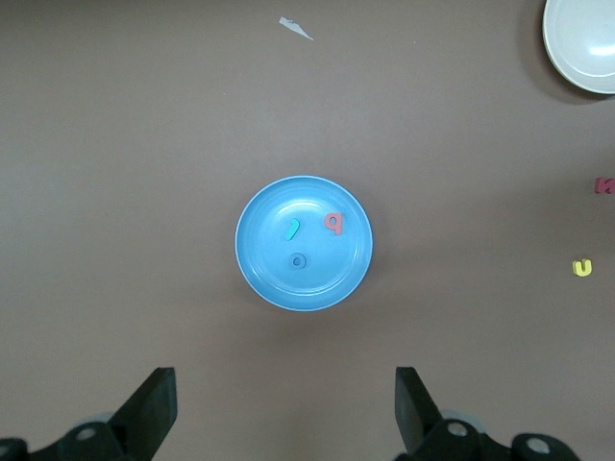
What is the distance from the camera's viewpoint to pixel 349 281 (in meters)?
0.546

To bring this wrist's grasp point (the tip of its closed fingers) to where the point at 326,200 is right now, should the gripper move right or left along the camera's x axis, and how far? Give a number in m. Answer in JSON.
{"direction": "right", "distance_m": 0.033}

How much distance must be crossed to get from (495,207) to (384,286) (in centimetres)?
20.2

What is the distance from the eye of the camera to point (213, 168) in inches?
21.51

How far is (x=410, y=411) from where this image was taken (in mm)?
125

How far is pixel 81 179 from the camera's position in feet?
1.797

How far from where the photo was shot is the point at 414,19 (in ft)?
1.712

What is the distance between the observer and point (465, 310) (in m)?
0.571

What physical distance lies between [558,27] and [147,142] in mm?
606

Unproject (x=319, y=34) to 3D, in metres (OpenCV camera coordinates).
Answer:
(0.013, -0.284, 0.524)

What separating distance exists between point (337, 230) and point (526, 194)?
0.941ft

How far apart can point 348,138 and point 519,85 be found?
25.8 cm

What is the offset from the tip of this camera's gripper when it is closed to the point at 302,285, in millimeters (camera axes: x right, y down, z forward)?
(-2, 14, 393)

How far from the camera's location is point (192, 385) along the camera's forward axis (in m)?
0.585

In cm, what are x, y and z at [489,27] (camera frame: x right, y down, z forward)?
(25.4, -29.4, 52.3)

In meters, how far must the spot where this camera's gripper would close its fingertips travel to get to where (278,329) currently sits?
0.421

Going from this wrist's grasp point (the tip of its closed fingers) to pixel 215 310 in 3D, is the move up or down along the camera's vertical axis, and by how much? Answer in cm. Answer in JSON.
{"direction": "down", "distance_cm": 5.5}

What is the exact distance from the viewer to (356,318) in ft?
1.879

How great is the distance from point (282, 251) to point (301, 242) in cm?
3.0

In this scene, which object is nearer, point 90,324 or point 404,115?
point 404,115

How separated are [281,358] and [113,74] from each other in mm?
488

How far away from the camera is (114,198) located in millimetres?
551

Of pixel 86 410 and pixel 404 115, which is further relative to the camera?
pixel 86 410

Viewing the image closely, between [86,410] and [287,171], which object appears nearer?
[287,171]

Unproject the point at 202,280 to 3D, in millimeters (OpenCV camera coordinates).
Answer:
(-165, 70, 566)
